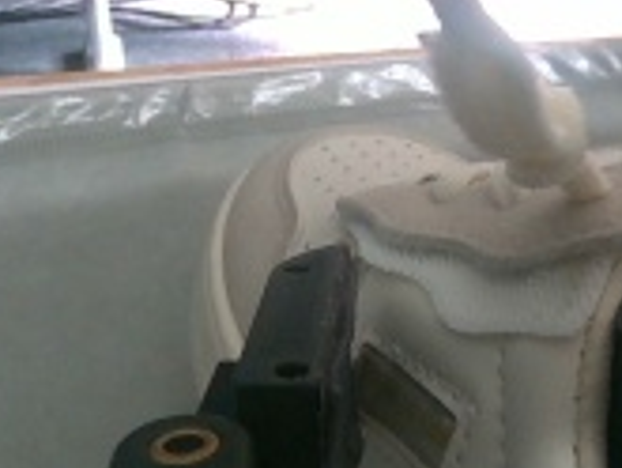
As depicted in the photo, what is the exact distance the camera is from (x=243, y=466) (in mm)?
67

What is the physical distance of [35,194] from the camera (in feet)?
0.79

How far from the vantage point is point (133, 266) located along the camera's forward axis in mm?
216

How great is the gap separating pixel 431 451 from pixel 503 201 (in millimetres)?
31

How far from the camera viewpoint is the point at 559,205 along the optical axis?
9.7 centimetres

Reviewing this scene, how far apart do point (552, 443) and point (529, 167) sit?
33 mm

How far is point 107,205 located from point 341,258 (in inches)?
5.69

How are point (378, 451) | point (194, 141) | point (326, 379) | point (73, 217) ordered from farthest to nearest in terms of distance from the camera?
1. point (194, 141)
2. point (73, 217)
3. point (378, 451)
4. point (326, 379)

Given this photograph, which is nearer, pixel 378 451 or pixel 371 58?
pixel 378 451

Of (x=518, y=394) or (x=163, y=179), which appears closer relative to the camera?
(x=518, y=394)

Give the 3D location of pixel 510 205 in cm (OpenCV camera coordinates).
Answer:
(2.5, -0.3, 9.9)

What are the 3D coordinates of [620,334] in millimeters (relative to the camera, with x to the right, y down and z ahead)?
(33, 11, 84)

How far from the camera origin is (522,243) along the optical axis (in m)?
0.09

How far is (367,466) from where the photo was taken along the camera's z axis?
10.1 cm

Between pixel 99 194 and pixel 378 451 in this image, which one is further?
pixel 99 194

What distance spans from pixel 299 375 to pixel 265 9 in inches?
76.35

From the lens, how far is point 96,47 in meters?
1.57

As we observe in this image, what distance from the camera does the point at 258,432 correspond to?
0.250 feet

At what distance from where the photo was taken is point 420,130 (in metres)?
0.28

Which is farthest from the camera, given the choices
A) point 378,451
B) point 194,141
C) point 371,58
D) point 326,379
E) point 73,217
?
point 371,58

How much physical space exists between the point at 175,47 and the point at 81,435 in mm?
1648

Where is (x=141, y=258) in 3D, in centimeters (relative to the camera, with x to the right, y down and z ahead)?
(-4.4, 0.7, 21.9)

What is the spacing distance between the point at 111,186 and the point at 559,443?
18.5 cm
